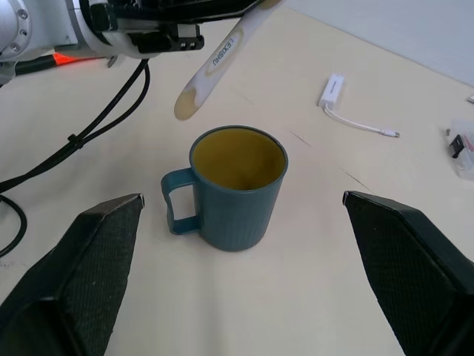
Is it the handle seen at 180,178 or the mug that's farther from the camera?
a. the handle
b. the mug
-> b
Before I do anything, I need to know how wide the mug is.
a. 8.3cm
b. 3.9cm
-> a
